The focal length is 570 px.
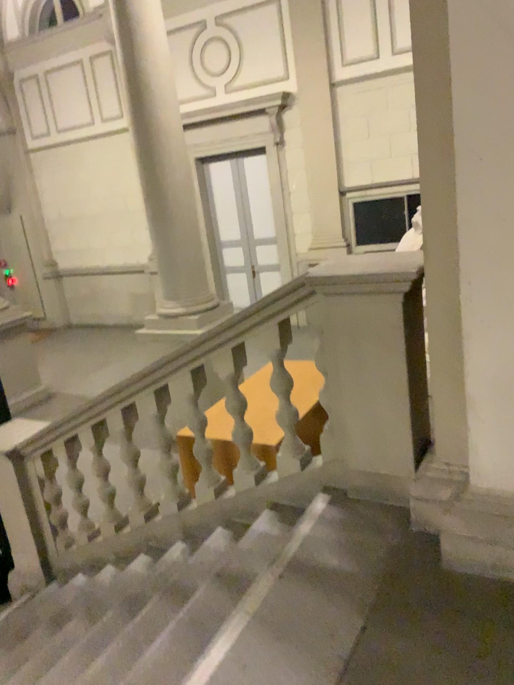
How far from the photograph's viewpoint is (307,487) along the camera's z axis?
8.91ft

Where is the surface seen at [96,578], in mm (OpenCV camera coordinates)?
(-937, 1430, 3361)

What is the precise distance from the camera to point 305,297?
7.90ft

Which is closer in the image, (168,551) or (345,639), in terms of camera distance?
(345,639)

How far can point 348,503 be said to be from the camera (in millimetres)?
2529

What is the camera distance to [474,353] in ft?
6.00

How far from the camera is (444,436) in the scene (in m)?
2.08

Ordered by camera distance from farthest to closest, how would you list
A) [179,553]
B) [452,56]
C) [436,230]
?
[179,553], [436,230], [452,56]

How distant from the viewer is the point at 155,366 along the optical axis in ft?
9.82

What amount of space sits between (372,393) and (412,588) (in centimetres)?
74

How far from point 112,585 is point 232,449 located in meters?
1.08

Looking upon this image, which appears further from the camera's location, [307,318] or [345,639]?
[307,318]

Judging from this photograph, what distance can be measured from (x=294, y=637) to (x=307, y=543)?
0.49 m

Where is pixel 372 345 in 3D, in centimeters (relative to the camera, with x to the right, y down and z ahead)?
(46, 4, 228)

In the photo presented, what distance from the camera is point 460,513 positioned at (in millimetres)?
2014

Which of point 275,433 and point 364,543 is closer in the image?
point 364,543

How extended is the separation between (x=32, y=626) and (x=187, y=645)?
1579 mm

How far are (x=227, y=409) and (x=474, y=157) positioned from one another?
1670mm

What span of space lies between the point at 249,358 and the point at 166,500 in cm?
136

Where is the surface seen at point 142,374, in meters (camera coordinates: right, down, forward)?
(-0.60, 0.21, 3.02)

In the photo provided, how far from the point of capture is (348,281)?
88.1 inches

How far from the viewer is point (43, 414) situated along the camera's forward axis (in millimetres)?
4301

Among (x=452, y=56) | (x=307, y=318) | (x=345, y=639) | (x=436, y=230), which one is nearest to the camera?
(x=452, y=56)
